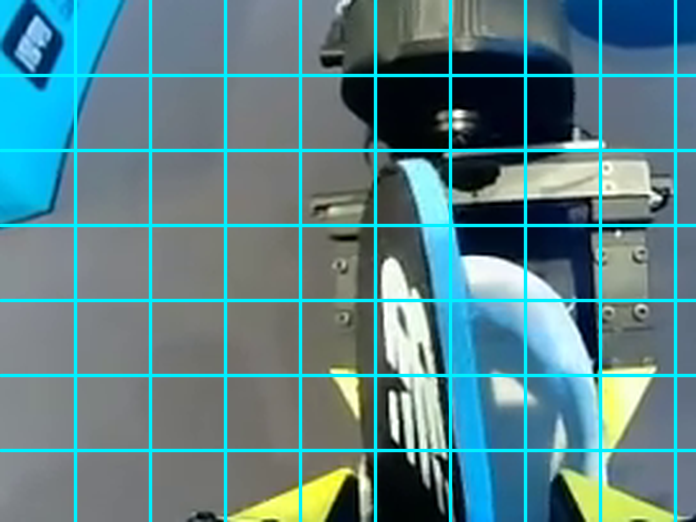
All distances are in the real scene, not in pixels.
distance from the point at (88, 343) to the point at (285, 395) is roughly 13.7 centimeters
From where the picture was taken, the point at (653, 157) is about 24.6 centimeters away.
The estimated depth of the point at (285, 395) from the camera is 25.3 centimeters.
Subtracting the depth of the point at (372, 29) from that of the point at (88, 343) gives 16.8 centimeters.
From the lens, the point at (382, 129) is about 16.1 centimeters away.
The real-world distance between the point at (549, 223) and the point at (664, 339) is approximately 7.8 centimeters.
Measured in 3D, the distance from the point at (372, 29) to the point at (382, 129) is 3.6 centimeters.
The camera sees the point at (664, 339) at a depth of 21.2 centimeters.
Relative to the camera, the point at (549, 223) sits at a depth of 24.5 centimeters.
